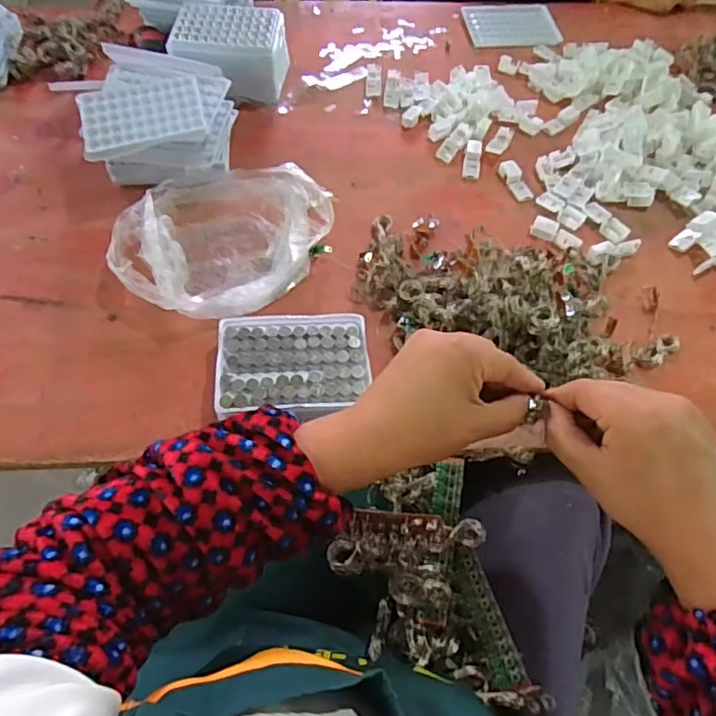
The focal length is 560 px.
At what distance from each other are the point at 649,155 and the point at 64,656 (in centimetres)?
75.5

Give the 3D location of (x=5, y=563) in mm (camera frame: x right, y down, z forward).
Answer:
(-179, 104, 272)

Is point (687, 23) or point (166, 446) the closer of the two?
point (166, 446)

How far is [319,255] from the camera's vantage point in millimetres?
581

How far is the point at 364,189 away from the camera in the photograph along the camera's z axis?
25.54 inches

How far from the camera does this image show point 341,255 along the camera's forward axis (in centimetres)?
58.9

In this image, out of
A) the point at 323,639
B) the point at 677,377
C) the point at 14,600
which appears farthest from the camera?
the point at 677,377

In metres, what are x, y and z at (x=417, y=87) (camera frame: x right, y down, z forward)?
(0.075, -0.346, 0.726)

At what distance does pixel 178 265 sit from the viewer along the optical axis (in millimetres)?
508

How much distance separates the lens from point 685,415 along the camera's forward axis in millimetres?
324

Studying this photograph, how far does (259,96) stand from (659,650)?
678 mm

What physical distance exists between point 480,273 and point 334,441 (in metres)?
0.251

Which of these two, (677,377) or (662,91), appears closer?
(677,377)

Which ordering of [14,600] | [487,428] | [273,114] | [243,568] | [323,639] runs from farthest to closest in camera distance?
1. [273,114]
2. [323,639]
3. [487,428]
4. [243,568]
5. [14,600]

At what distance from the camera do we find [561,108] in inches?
29.14

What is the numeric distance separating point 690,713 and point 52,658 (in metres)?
0.333

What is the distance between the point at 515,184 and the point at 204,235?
35.6 cm

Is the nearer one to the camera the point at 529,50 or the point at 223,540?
the point at 223,540

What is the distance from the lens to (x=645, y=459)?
0.317 metres

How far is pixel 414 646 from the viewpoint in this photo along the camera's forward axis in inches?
16.72

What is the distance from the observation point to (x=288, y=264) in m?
0.540

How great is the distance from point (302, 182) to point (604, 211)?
12.96 inches

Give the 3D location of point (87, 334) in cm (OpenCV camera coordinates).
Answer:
(-25.7, -2.3, 51.7)
